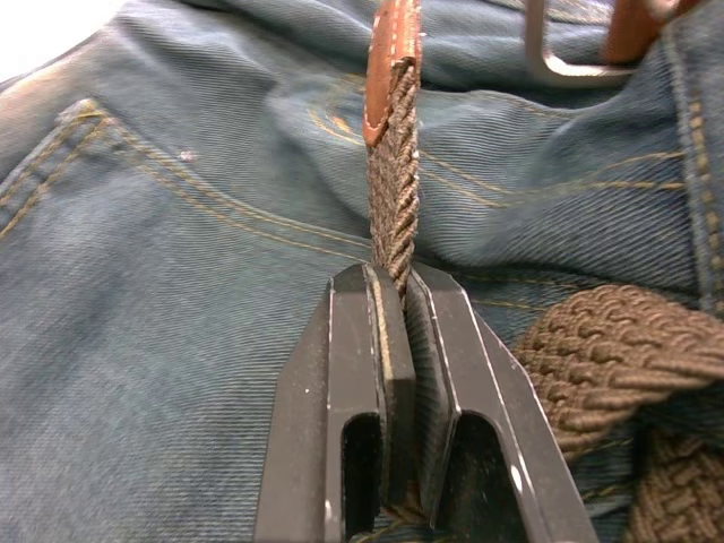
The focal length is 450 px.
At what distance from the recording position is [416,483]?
0.219ft

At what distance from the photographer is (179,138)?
0.167 metres

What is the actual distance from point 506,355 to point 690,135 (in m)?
0.058

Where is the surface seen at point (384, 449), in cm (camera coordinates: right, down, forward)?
(0.3, 2.4, 6.0)

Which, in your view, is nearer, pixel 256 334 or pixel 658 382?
pixel 658 382

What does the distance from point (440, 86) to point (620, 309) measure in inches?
4.62

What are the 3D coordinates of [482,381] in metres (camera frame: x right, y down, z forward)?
(0.016, 0.015, 0.060)

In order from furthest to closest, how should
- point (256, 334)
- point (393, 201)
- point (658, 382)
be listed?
point (256, 334) > point (393, 201) > point (658, 382)

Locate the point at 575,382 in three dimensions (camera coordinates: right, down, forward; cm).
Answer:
(3.4, 1.8, 7.0)

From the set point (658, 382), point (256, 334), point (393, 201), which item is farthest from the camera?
point (256, 334)

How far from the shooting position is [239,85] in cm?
18.0

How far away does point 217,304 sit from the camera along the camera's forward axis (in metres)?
0.131

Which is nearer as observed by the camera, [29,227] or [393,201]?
[393,201]

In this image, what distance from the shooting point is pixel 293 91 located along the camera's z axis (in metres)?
0.181

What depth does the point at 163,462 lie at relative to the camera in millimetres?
105

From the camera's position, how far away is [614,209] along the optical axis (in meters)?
0.086

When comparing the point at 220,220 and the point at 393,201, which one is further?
the point at 220,220

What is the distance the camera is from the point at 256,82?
0.596 ft

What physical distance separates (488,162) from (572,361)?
73mm

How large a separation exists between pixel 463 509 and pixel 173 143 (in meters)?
0.156

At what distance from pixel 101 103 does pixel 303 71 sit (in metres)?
0.078

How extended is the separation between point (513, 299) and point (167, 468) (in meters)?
0.089

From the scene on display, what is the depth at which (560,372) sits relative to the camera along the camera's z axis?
7.3cm
